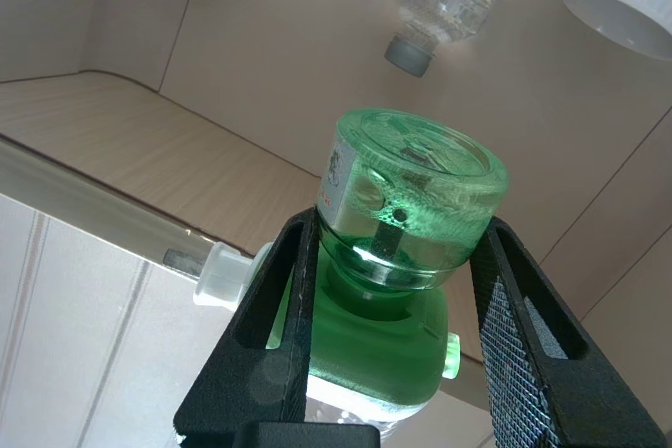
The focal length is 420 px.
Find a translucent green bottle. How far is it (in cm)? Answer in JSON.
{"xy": [414, 183], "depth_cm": 9.2}
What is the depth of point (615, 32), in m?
0.296
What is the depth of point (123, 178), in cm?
22.5
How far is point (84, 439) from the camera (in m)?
0.600
